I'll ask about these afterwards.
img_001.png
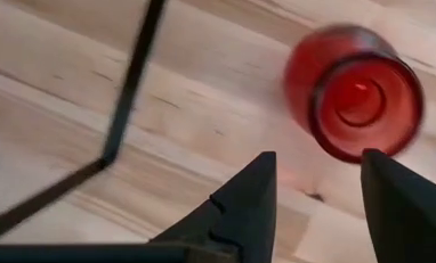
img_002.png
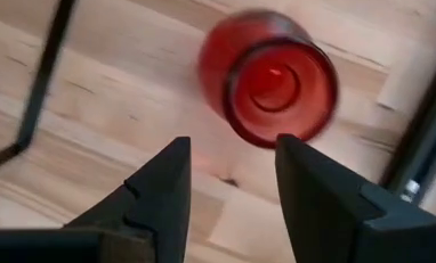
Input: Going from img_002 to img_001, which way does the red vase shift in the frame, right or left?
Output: right
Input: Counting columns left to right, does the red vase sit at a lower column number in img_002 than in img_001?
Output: yes
